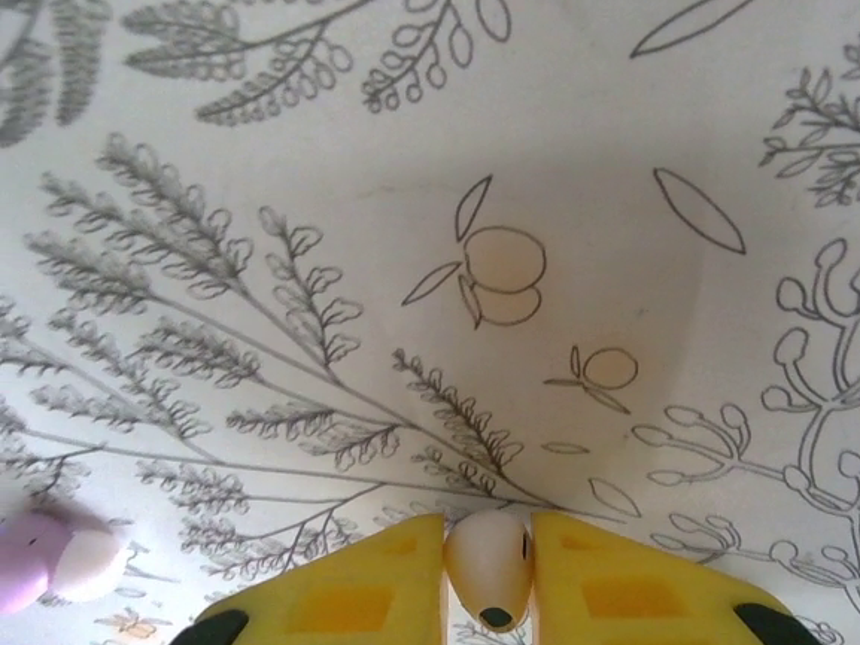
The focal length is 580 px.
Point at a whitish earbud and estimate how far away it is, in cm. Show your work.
Pixel: (488, 548)
Endpoints: (488, 511), (488, 629)
Apparent size = 629 - 511 = 118 px
Actual size ≈ 1.7 cm
Depth = focal length * actual size / apparent size = 580 * 1.7 / 118 = 8.4 cm
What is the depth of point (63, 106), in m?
0.062
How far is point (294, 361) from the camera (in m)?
0.080
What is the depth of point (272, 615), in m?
0.062
